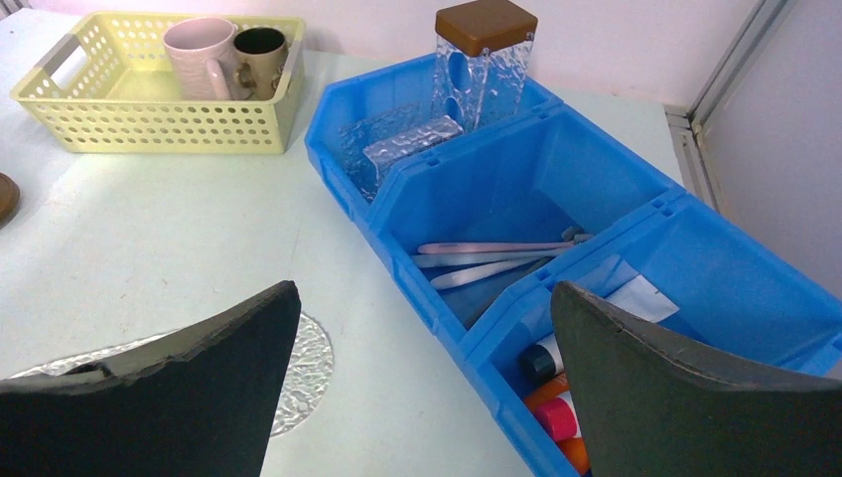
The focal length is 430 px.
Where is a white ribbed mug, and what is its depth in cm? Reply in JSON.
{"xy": [200, 49], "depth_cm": 57.5}
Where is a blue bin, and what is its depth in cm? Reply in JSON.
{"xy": [756, 310], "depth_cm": 35.1}
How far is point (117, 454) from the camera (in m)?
0.06
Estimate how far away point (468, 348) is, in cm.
32.7
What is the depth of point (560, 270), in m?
0.32
